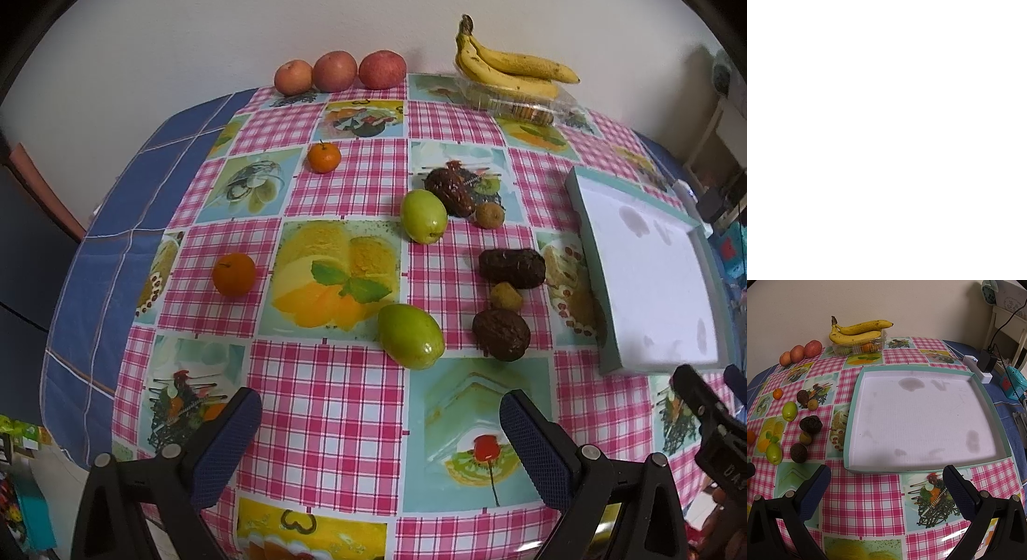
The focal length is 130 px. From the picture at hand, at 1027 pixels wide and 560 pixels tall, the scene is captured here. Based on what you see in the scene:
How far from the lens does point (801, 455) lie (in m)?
0.18

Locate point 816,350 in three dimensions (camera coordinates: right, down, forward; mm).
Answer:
(-273, -277, 413)

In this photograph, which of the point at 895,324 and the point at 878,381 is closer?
the point at 878,381

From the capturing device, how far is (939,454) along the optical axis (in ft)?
0.65

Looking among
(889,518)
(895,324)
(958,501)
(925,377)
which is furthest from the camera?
(895,324)

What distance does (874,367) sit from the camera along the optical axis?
0.29m

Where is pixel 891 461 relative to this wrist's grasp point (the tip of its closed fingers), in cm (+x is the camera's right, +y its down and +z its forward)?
(0.7, 1.9, 6.8)

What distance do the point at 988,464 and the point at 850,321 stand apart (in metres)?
0.62

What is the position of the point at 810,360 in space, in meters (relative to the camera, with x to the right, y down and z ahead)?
(-0.294, -0.234, 0.415)

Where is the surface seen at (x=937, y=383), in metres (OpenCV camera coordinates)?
(0.120, -0.087, 0.289)

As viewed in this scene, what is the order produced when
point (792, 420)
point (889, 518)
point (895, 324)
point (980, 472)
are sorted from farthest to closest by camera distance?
1. point (895, 324)
2. point (792, 420)
3. point (980, 472)
4. point (889, 518)

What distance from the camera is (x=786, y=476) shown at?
6.94 inches

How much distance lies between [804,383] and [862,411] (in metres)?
0.23

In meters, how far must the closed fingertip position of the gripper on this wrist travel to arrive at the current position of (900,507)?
0.08

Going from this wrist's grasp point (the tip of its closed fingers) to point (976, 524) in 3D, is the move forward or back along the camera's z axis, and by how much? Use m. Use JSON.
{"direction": "back", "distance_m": 0.091}

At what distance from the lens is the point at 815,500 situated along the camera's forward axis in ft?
0.22

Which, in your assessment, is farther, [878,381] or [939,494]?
[878,381]

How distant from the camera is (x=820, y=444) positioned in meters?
0.22

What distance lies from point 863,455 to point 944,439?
13.9 centimetres

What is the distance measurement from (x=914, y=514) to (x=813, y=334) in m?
0.68

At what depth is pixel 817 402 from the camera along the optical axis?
25.5 centimetres

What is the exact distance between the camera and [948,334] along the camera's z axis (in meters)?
0.46

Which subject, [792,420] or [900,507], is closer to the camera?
[900,507]

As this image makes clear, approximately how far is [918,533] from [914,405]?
22.2 cm

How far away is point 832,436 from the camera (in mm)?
226

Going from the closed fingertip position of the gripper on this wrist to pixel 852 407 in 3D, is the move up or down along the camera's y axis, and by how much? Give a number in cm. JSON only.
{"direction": "up", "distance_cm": 6.8}

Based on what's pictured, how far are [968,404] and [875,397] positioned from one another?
8.10 inches
